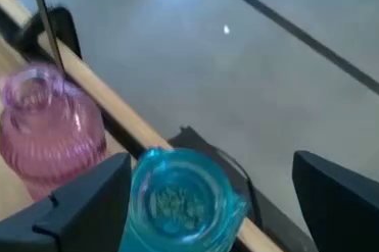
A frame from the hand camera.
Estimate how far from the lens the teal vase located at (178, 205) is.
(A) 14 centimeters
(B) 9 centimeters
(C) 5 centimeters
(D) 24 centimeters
(A) 14 centimeters
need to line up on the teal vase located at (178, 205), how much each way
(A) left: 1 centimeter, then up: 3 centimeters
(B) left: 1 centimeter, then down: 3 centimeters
(B) left: 1 centimeter, then down: 3 centimeters
